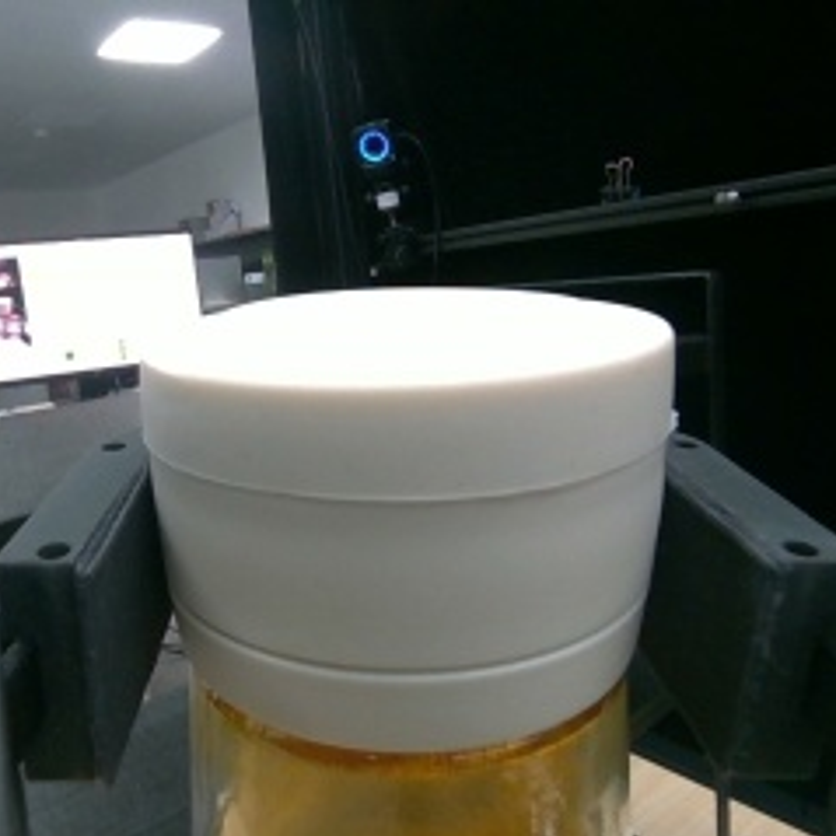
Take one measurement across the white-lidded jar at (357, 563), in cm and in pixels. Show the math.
Actual size: about 4.7 cm
Edge pixels: (169, 563), (648, 563)
Size in the image = 648 - 169 = 479 px
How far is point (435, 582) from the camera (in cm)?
6.3
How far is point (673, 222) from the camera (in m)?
0.97
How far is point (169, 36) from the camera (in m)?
3.74
